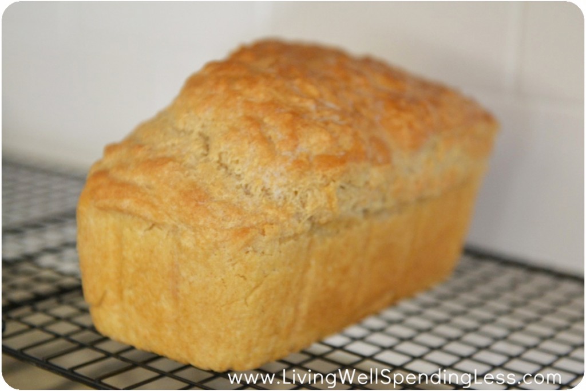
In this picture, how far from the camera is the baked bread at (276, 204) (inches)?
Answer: about 21.7 inches
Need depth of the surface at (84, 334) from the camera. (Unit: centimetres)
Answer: about 60.5 centimetres
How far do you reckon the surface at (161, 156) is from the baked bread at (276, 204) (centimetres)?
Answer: about 6.5 centimetres
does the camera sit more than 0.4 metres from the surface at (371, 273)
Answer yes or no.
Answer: yes
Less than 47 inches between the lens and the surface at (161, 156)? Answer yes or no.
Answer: yes
